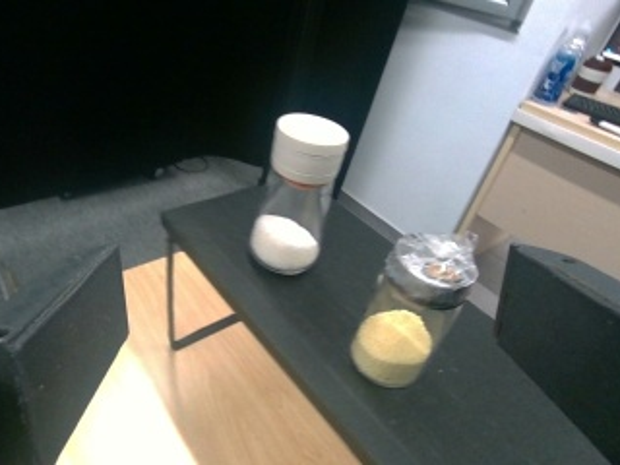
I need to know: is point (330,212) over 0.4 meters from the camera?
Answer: Yes.
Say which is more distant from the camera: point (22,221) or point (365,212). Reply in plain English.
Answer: Point (365,212), I'd say.
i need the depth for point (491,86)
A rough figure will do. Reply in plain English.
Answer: About 1.6 meters from the camera.
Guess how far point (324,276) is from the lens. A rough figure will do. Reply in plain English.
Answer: I'd say 0.4 meters.
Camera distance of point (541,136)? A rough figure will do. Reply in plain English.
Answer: It's 1.5 meters away.
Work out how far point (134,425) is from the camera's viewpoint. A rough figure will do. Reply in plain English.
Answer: It's 0.5 meters away.
